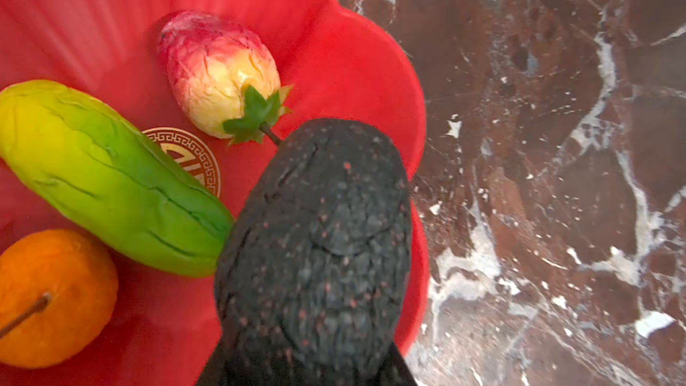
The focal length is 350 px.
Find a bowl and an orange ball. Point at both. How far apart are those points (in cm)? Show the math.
Bowl: pixel (51, 2), depth ≈ 16.8 cm
Orange ball: pixel (58, 262), depth ≈ 13.7 cm
Difference across the image ≈ 11.0 cm
Depth difference = 16.8 - 13.7 = 3.1 cm
Distance = sqrt(difference across the image^2 + depth difference^2) = sqrt(11.0^2 + 3.1^2) = 11.4 cm
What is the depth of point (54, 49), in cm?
17.4
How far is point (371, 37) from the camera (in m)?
0.171
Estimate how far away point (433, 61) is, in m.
0.231
